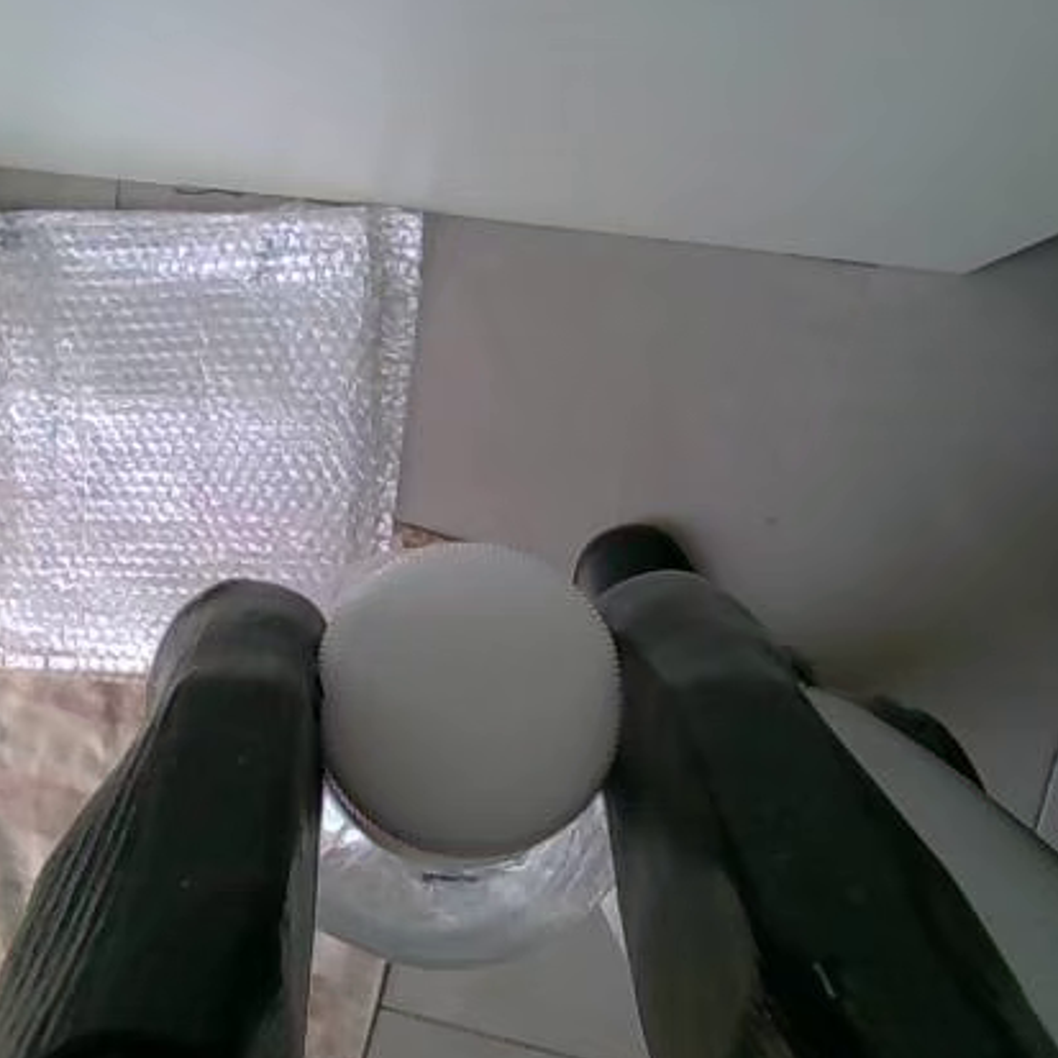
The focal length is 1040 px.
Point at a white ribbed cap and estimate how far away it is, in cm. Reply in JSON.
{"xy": [470, 675], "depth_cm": 8.6}
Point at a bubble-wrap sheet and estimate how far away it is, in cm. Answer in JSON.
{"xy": [162, 398], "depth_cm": 63.7}
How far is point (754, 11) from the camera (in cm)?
25.7
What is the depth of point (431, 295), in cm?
60.2
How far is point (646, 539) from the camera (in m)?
0.582
